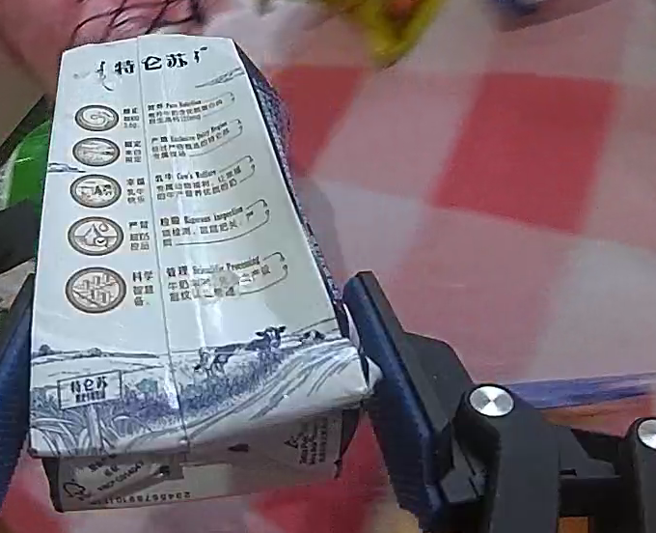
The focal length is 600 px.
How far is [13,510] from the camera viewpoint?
22.1 cm

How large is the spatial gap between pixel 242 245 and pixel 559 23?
0.16m

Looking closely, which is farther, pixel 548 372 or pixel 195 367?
pixel 548 372

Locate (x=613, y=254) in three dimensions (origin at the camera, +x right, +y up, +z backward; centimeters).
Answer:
(8.2, 0.0, -15.8)

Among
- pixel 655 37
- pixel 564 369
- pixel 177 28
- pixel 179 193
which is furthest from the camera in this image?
pixel 177 28

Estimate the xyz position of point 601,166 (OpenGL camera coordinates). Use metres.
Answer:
(0.087, 0.026, -0.171)

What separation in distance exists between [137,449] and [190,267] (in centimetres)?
3.5

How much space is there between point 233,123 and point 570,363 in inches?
4.29

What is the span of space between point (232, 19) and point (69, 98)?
0.19 m

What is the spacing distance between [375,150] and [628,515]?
6.86 inches

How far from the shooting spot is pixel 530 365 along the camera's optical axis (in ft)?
0.52

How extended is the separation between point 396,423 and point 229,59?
0.10 m

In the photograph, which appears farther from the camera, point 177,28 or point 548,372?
point 177,28

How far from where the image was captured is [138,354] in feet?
0.31

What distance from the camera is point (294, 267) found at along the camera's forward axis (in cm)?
10.8

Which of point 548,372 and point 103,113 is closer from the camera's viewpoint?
point 103,113

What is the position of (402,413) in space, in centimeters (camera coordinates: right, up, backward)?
(1.2, -2.3, -8.9)

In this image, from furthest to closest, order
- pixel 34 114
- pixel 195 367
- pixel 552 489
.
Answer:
pixel 34 114 > pixel 195 367 > pixel 552 489

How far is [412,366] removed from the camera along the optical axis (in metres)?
0.10

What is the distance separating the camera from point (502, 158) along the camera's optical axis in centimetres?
19.2

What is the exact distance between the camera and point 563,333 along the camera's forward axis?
0.516ft

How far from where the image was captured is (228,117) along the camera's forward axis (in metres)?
0.13

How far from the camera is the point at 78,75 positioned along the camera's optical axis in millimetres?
140
